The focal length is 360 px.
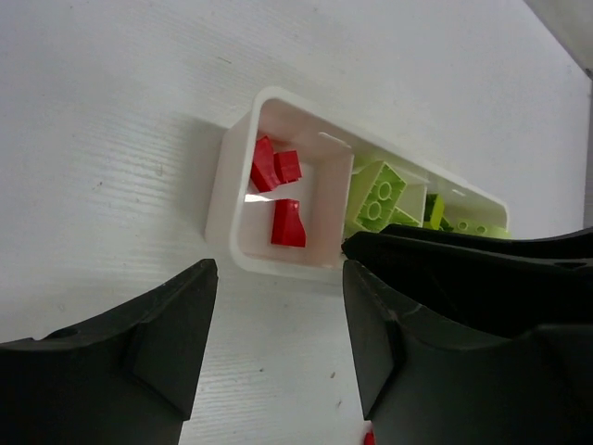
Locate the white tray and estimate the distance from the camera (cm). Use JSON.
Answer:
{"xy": [223, 200], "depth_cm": 20.3}

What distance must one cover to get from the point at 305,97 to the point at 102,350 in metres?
0.254

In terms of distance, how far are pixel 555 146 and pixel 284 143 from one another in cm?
52.5

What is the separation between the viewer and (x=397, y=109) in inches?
13.58

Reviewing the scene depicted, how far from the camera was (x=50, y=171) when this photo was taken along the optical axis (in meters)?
0.186

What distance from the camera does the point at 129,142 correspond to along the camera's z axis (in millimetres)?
208

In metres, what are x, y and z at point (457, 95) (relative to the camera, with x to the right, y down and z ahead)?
(0.178, -0.148, 0.404)

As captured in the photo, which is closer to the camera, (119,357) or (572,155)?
(119,357)

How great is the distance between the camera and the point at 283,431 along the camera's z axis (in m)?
0.270

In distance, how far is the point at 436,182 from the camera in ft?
0.963

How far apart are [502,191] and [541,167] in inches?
5.05

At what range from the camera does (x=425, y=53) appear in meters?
0.370

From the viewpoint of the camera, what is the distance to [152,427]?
8.3 centimetres

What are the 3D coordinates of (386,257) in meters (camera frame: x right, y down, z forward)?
(0.036, 0.012, 0.150)

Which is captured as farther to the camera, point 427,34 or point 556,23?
point 556,23

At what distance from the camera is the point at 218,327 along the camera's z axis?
0.787 ft

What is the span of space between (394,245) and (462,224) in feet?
0.770

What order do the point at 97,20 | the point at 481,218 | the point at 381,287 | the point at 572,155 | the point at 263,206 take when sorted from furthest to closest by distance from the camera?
the point at 572,155
the point at 481,218
the point at 263,206
the point at 97,20
the point at 381,287
